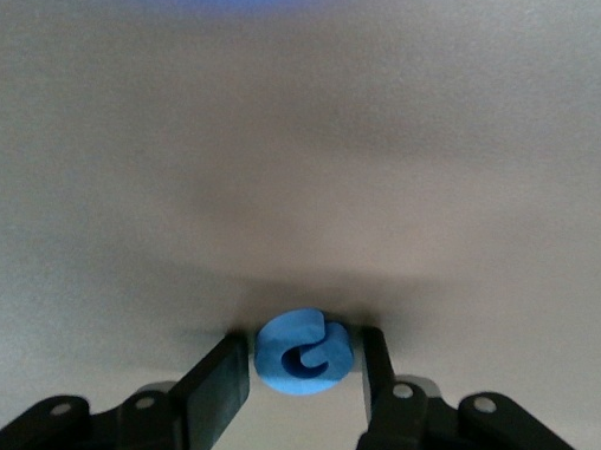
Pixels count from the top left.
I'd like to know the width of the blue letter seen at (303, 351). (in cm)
About 3.1 cm
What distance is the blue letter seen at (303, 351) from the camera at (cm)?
About 14.5 cm
